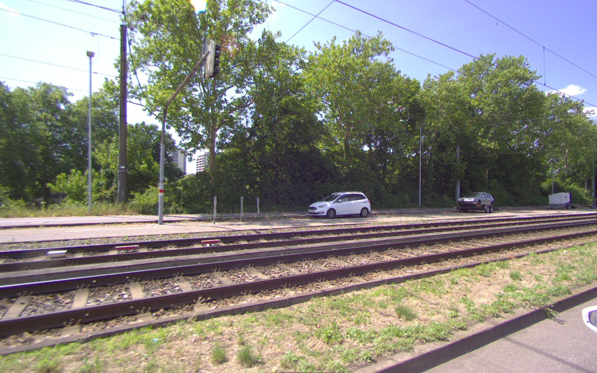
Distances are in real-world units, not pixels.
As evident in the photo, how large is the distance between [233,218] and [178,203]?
543 centimetres

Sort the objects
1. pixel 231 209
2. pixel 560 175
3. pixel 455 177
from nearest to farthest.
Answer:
1. pixel 231 209
2. pixel 455 177
3. pixel 560 175

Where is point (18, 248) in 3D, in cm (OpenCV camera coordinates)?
(-620, 125, 671)

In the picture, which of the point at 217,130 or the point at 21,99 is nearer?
the point at 217,130

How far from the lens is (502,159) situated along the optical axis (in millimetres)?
41880

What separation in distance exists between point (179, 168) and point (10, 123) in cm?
3288

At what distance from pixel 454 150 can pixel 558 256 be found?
34.8 metres

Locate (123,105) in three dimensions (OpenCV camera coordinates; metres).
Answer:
(-10.84, -4.90, 18.75)

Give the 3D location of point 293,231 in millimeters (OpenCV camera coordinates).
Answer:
(-236, 1396, 10367)

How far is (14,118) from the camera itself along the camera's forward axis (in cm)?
5333

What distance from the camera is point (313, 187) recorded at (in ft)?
84.1

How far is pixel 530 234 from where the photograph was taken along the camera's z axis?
10986mm

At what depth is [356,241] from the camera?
8440 mm

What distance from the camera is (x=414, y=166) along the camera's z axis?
125 ft

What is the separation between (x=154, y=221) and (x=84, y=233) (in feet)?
15.2

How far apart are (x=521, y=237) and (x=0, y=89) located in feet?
235

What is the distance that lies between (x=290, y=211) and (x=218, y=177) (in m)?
5.74

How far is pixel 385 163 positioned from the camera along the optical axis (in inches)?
1530

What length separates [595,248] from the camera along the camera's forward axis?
7350 mm

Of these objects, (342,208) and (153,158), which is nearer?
(342,208)

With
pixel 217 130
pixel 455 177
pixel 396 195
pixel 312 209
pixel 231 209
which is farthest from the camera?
pixel 455 177

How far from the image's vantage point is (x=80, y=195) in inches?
818

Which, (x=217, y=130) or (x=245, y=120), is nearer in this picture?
(x=245, y=120)
